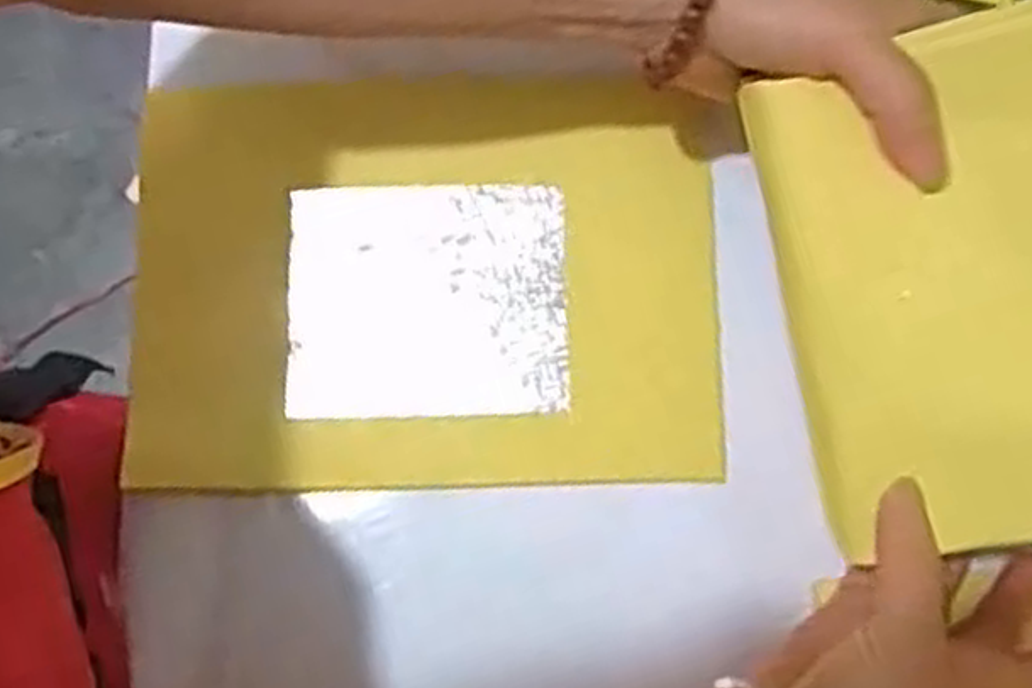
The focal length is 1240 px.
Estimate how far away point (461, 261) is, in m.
0.477
